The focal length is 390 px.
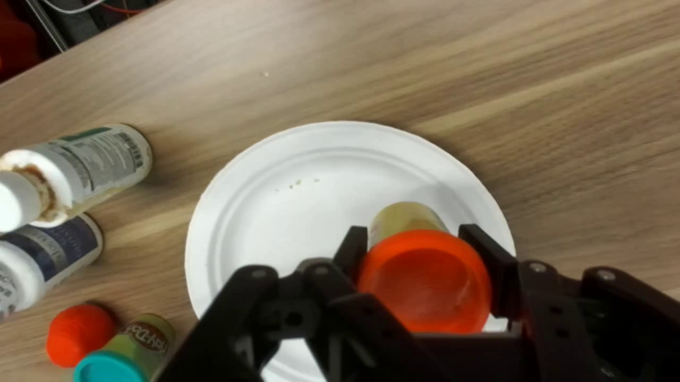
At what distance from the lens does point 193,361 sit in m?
0.09

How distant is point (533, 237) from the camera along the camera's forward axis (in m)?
0.26

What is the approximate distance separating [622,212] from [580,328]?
198mm

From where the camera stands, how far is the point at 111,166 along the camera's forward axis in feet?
0.74

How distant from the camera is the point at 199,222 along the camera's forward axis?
26.9cm

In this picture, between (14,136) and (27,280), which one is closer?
(27,280)

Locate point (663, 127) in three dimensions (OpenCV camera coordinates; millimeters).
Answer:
(186, -38, 226)

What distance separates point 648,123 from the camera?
22.6 centimetres

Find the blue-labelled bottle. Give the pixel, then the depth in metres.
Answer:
(53, 254), 0.248 metres

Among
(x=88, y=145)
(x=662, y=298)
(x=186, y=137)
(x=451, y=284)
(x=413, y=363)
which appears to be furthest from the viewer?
(x=186, y=137)

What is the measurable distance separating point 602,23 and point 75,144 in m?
0.29

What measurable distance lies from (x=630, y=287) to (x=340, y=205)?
0.567 ft

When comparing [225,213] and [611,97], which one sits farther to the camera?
[225,213]

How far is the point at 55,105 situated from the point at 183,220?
11.2cm

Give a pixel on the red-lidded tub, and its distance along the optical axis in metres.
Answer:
(425, 287), 0.145 metres

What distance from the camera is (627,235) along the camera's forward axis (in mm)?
250

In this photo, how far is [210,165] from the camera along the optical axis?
264 millimetres

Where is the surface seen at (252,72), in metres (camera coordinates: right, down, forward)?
(-0.055, -0.075, 0.240)

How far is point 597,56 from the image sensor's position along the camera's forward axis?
8.54 inches
